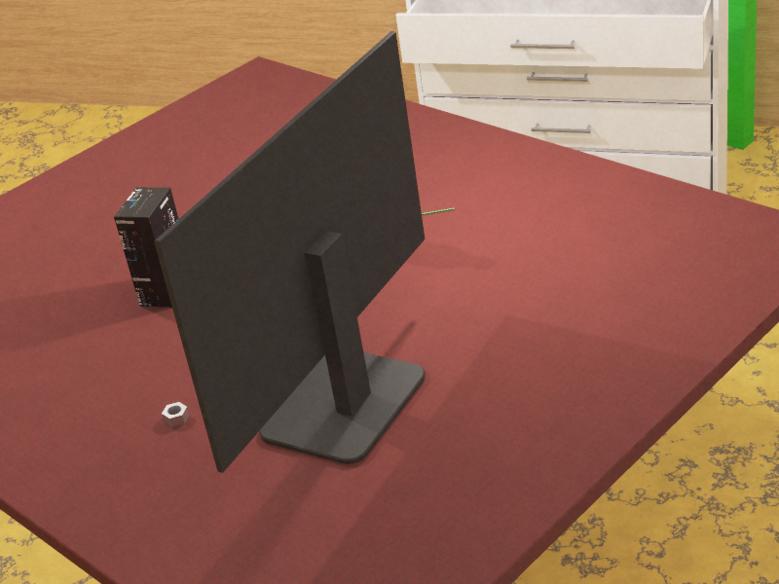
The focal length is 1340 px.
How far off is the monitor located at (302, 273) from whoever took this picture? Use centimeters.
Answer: approx. 174 centimeters
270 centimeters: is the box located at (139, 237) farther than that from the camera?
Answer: no
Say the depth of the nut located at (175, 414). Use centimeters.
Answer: approx. 194 centimeters
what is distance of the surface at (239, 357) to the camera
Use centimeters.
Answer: approx. 164 centimeters
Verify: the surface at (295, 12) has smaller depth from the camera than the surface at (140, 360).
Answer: no
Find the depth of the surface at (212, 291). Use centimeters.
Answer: approx. 157 centimeters
